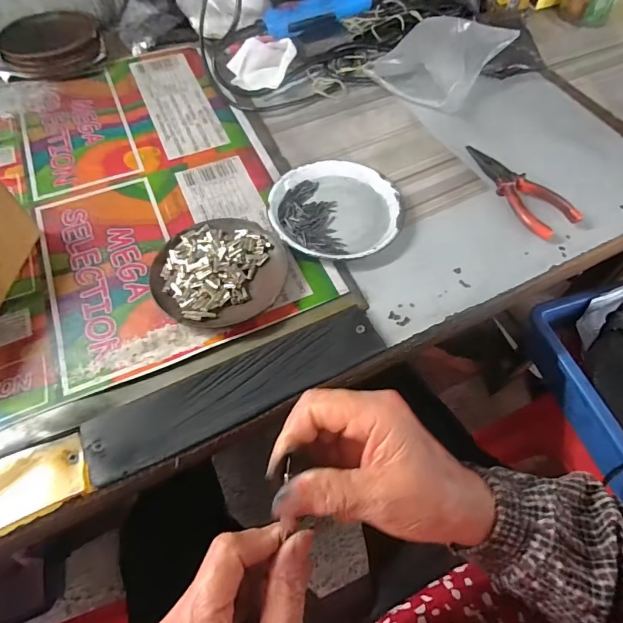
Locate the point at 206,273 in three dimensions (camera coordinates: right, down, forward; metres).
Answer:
(-0.087, -0.032, 0.364)

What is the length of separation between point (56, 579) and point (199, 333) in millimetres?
763

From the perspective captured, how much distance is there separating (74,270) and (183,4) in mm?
408

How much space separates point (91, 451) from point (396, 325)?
0.248 m

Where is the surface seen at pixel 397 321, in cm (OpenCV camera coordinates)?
(7.7, 0.8, 36.6)

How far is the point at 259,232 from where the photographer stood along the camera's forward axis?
400 mm

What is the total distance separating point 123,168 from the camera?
1.541 ft

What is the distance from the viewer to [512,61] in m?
0.539

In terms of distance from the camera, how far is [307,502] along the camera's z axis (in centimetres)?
20.4

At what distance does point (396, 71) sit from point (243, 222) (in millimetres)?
303

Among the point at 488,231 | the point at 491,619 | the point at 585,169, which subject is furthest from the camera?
the point at 585,169

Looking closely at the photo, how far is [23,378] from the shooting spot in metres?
0.348

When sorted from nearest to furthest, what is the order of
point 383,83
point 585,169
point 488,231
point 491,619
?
point 491,619 → point 488,231 → point 585,169 → point 383,83

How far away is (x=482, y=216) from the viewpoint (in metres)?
0.421

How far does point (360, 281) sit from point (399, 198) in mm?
109

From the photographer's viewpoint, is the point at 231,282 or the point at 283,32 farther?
the point at 283,32

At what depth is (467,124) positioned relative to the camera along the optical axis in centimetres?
50.1

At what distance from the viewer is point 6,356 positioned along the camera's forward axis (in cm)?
35.8

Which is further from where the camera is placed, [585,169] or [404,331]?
[585,169]

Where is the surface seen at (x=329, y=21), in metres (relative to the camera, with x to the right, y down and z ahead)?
(0.025, -0.390, 0.552)

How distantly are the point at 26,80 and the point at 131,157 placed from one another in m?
0.213

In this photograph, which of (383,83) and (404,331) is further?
(383,83)

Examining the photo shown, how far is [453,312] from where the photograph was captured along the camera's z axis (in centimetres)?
36.8
